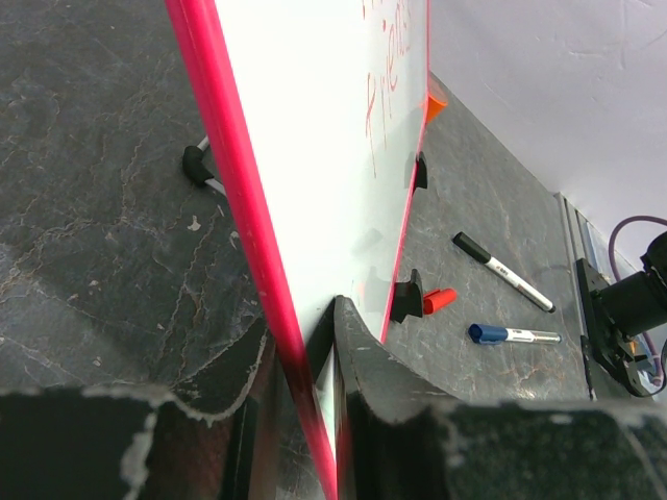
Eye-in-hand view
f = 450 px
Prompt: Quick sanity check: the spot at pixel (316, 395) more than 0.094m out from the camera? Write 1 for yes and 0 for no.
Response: 1

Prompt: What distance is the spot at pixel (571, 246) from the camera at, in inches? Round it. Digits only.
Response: 26

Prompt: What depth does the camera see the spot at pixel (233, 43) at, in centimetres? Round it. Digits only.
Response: 7

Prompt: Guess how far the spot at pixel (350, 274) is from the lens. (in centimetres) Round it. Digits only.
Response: 16

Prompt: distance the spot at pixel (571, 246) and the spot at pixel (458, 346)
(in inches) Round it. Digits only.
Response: 17

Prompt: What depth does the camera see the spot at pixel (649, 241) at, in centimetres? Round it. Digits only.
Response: 81

